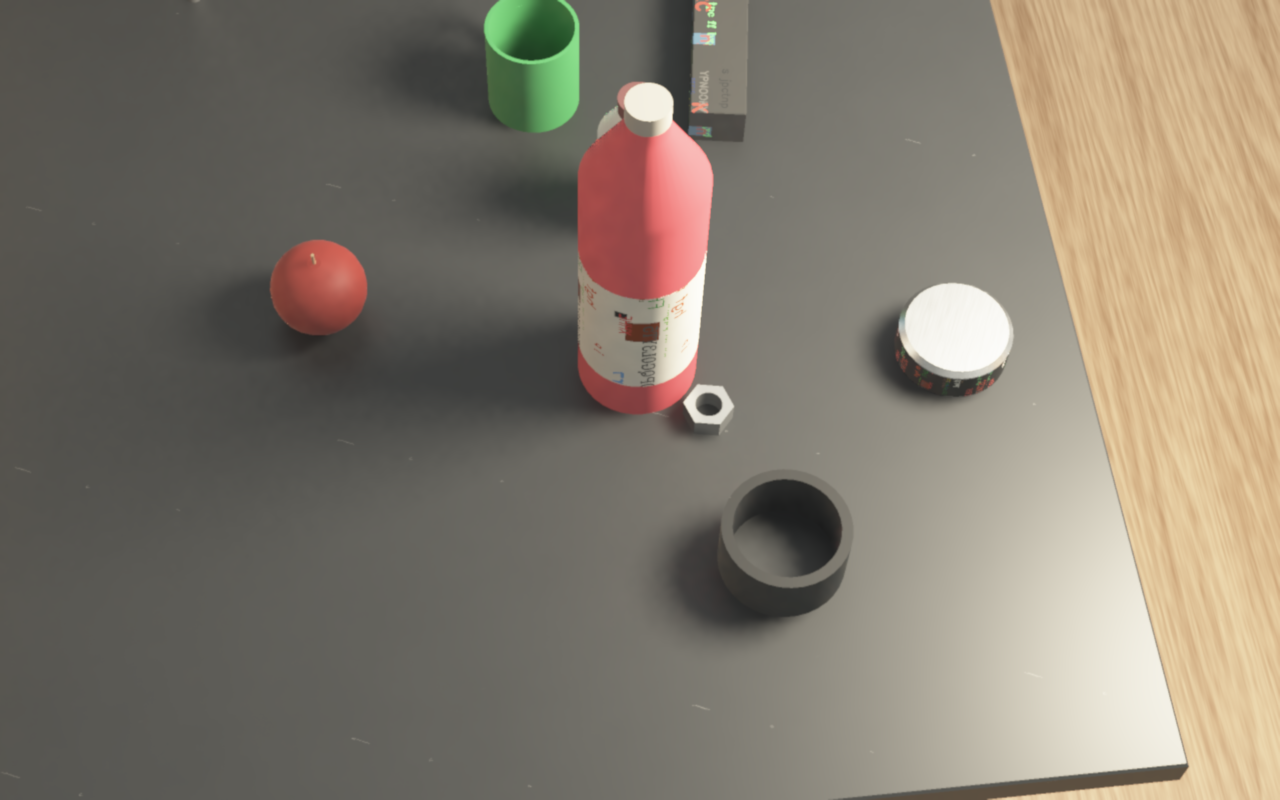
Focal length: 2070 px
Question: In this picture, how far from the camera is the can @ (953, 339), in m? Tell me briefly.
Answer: 1.5 m or so.

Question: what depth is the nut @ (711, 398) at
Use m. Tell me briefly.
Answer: 1.5 m or so.

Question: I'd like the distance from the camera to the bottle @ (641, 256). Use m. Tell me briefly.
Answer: 1.3 m or so.

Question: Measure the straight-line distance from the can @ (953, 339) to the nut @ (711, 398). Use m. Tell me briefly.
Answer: Just about 0.2 m.

